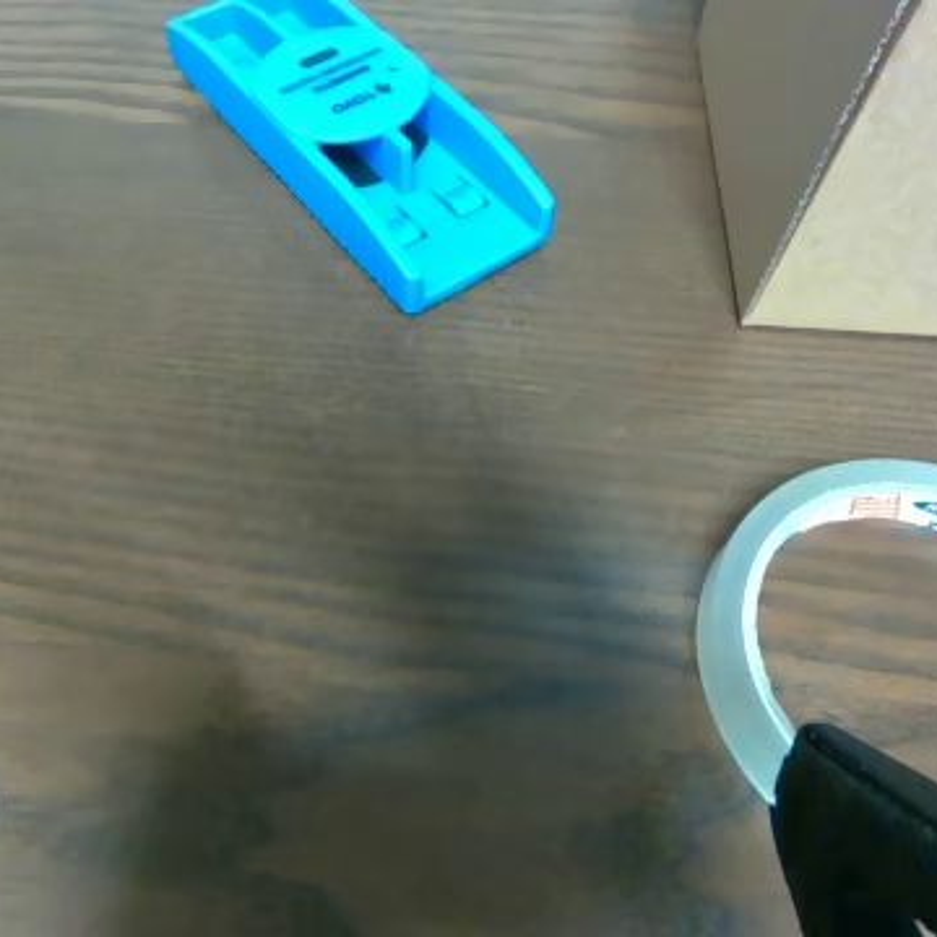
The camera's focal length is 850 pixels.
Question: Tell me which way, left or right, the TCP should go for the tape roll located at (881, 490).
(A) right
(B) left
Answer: A

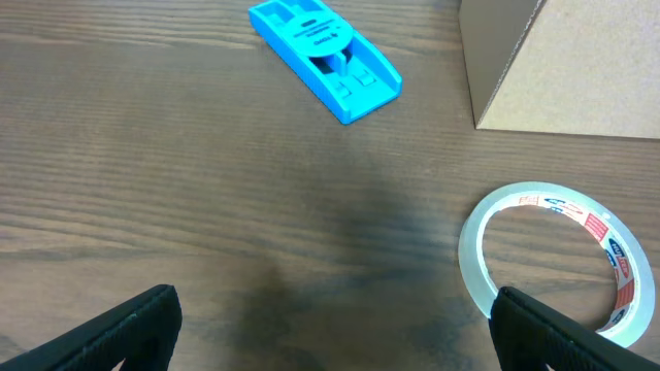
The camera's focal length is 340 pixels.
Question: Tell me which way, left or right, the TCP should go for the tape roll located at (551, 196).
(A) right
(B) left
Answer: A

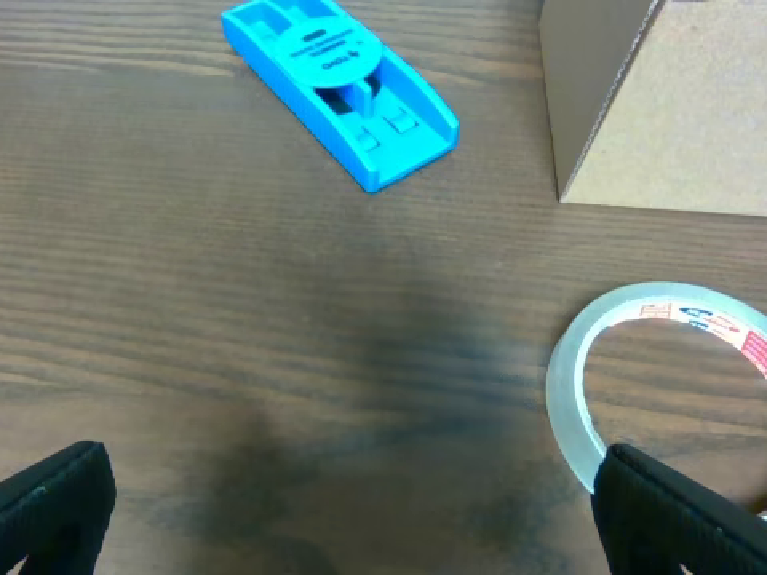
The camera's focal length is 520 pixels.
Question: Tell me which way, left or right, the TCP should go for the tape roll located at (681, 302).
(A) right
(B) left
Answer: A

